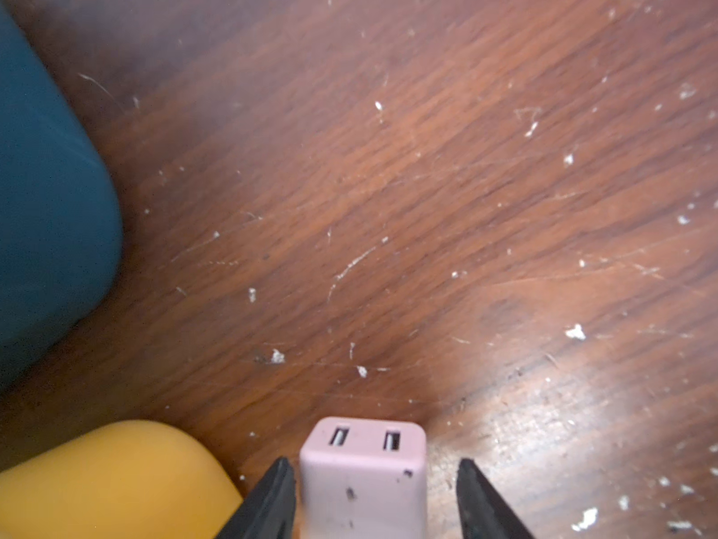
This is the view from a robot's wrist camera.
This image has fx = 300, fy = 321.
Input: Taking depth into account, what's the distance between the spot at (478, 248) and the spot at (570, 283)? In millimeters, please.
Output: They're about 31 millimeters apart.
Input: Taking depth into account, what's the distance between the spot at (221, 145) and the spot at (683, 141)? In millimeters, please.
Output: They're about 145 millimeters apart.
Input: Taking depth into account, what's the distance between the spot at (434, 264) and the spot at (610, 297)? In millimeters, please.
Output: They're about 56 millimeters apart.
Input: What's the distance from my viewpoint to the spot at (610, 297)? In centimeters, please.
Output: Estimated at 9.3 centimeters.
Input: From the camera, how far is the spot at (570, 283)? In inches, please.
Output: Roughly 3.7 inches.
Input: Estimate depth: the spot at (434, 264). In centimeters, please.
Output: About 10.1 centimeters.
